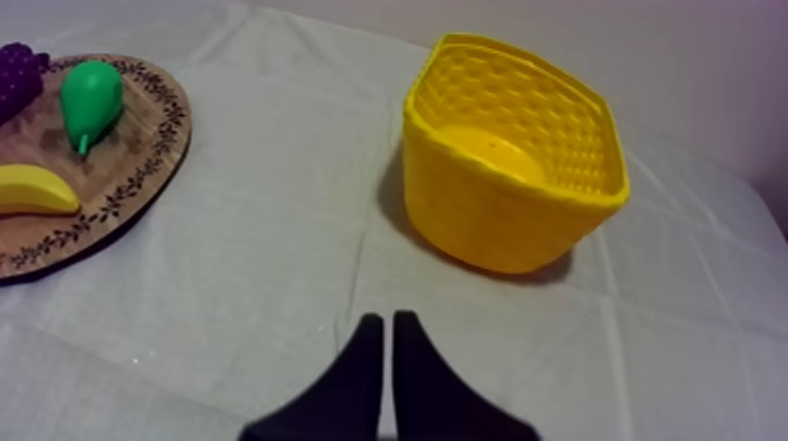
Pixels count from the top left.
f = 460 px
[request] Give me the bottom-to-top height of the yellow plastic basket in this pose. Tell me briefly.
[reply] I'd say 10.0 centimeters.
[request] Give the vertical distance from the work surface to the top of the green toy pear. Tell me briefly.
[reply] Its top is 5.5 centimeters up.
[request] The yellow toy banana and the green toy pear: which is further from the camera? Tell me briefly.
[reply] I think the green toy pear.
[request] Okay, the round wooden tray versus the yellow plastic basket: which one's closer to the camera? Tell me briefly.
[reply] The round wooden tray is closer to the camera.
